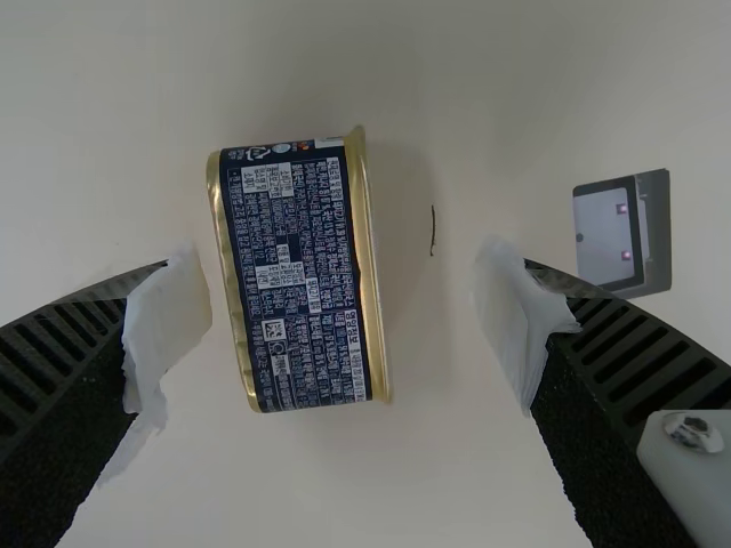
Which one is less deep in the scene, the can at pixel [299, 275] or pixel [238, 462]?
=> The can at pixel [299, 275].
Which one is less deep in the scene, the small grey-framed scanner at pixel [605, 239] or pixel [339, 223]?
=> Pixel [339, 223].
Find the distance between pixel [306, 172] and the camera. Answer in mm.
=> 139 mm.
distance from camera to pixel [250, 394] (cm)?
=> 15 cm.
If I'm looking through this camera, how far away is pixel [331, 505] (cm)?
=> 22 cm.
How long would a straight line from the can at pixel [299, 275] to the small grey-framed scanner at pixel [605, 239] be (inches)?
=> 6 in.
